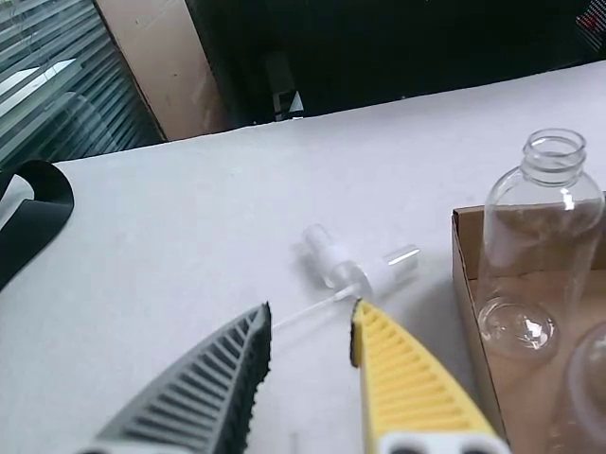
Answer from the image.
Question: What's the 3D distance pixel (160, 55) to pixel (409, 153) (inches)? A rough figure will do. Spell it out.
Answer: thirty-eight inches

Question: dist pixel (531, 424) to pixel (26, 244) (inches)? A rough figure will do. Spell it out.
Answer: sixteen inches

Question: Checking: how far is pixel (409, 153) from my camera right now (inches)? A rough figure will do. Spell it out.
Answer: fifteen inches

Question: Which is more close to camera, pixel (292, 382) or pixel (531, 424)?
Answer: pixel (531, 424)

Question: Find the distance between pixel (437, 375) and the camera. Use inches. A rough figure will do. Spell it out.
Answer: four inches

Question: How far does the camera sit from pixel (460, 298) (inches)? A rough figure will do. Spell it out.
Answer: nine inches

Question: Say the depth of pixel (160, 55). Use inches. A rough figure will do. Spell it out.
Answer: forty-four inches

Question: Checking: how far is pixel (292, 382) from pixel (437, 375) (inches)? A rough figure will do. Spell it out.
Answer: six inches

